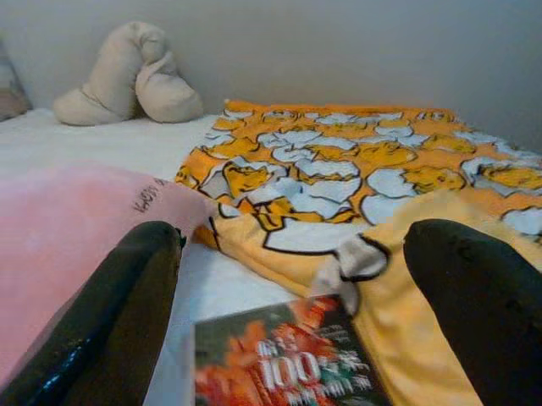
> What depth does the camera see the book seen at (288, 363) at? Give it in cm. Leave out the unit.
26.4
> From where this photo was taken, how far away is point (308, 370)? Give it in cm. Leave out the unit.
25.8
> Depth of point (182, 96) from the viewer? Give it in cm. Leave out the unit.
104.3
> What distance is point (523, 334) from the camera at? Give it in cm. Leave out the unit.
6.1
